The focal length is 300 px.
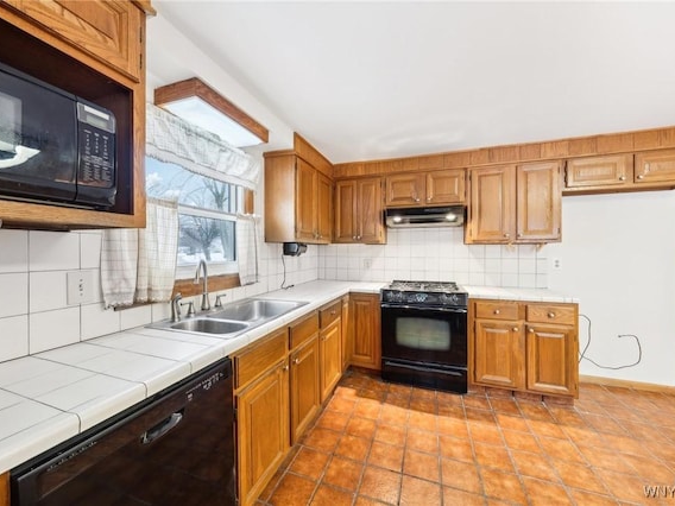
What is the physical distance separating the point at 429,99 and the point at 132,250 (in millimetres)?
1917

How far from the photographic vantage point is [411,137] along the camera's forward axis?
2.55 metres

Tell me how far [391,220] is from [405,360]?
136 centimetres

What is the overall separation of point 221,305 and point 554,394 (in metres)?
2.70

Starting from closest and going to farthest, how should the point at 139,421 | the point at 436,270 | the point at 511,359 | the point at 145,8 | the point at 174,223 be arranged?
1. the point at 139,421
2. the point at 145,8
3. the point at 174,223
4. the point at 511,359
5. the point at 436,270

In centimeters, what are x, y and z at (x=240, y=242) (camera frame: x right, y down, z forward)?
(-72, -8, 223)

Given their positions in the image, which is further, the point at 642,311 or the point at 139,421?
the point at 642,311

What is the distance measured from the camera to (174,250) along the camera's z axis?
5.38 feet

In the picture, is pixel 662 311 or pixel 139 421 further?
pixel 662 311

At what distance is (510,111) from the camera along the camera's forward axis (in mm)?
2087

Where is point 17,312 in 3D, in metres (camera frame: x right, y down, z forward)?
(-1.14, 0.21, 1.05)

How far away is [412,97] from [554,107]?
98 cm

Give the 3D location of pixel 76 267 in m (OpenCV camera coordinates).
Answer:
(-1.09, 0.06, 1.24)

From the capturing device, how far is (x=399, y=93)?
1.84 m

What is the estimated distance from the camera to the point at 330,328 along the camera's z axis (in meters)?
2.42

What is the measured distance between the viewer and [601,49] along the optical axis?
145cm

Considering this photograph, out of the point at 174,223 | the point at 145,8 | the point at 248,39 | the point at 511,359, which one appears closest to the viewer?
the point at 145,8

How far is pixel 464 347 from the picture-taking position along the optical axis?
2.62 m

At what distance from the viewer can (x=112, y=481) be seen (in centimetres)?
80

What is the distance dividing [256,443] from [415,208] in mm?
2384

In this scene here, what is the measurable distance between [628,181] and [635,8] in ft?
5.82

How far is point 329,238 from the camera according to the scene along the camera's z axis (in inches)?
129

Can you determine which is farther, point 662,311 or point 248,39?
point 662,311
